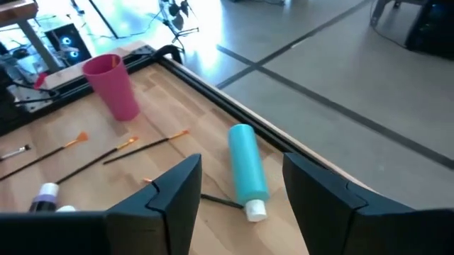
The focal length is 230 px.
Prompt: How far forward, along the gripper's axis, is the teal bottle from the tips of the jaws? (in cm) No need to be exact.
Response: 21 cm

Prompt: vertical gripper-frame offset to the teal bottle? (in cm) No need to be exact.
Response: down 13 cm

